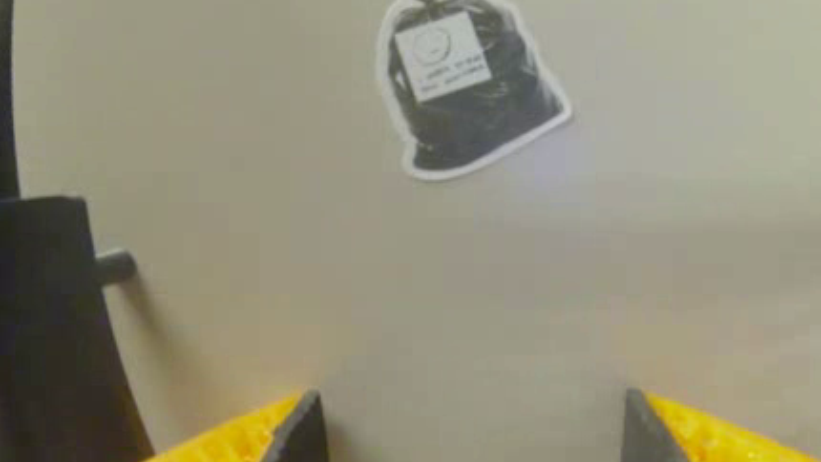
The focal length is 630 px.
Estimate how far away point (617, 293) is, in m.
0.138
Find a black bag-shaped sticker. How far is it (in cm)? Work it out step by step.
Position in the image: (478, 100)
Endpoints: (392, 101), (526, 29)
Size in pixels = sqrt((526 - 392)^2 + (101 - 29)^2) = 152 px
Actual size ≈ 3.7 cm
Distance = focal length * actual size / size in pixels = 630 * 3.7 / 152 = 15.3 cm
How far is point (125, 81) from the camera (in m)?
0.150
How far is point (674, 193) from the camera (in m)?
0.138
